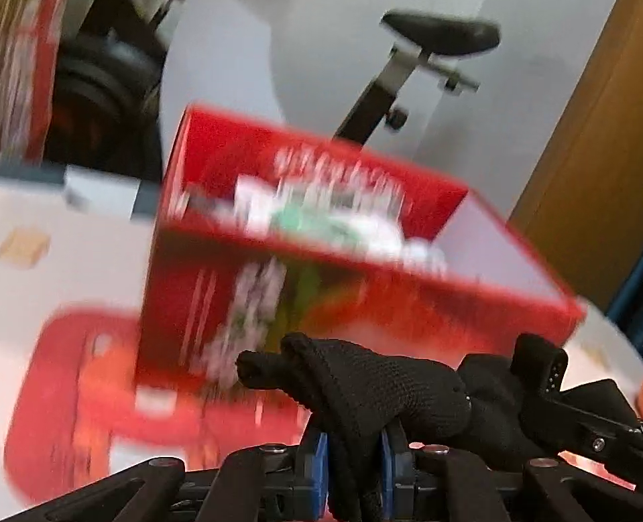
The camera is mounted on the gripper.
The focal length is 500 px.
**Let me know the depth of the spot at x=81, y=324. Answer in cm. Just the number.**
33.1

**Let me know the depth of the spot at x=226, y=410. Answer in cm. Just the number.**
31.4

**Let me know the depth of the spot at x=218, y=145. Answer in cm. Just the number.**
44.4

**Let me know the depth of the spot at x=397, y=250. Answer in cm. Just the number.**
43.1

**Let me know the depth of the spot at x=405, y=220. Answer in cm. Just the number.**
51.9

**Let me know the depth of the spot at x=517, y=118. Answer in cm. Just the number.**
93.5

